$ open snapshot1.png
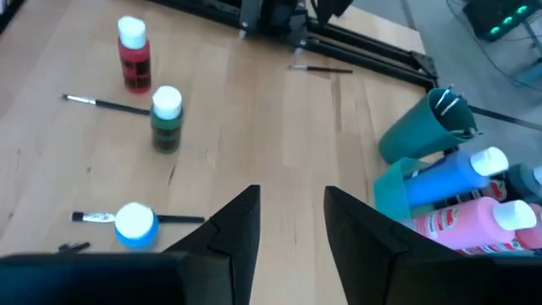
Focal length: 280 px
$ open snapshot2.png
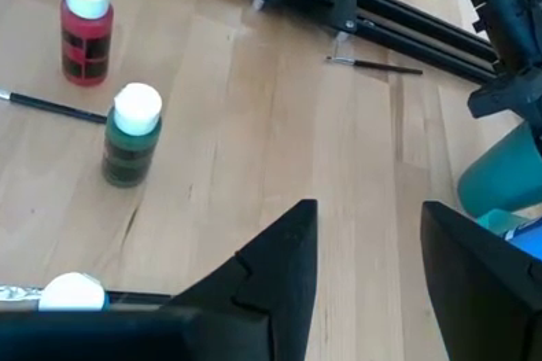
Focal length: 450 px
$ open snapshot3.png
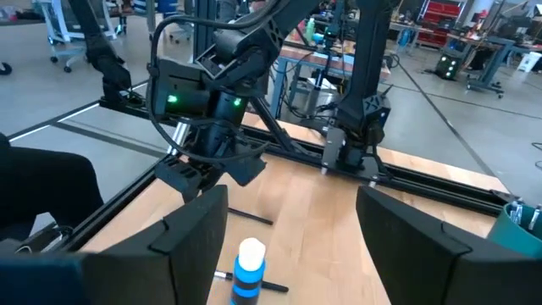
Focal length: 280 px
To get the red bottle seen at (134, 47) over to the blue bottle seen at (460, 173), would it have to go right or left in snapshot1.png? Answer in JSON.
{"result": "right"}

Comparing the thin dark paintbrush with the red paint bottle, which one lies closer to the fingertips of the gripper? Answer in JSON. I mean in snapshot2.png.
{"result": "red paint bottle"}

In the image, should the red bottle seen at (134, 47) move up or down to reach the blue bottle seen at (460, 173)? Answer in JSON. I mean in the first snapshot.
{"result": "down"}

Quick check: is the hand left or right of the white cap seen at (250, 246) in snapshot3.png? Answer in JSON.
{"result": "right"}

